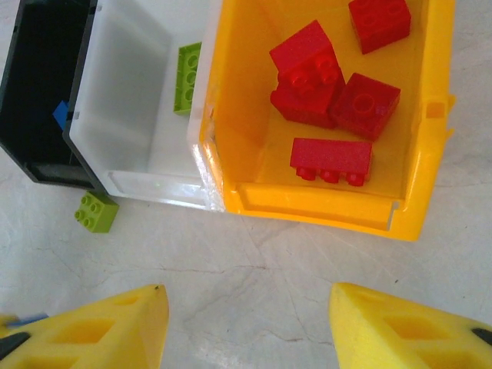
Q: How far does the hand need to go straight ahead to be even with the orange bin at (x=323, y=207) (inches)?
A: 3 inches.
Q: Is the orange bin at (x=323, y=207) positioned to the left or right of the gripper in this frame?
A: Right.
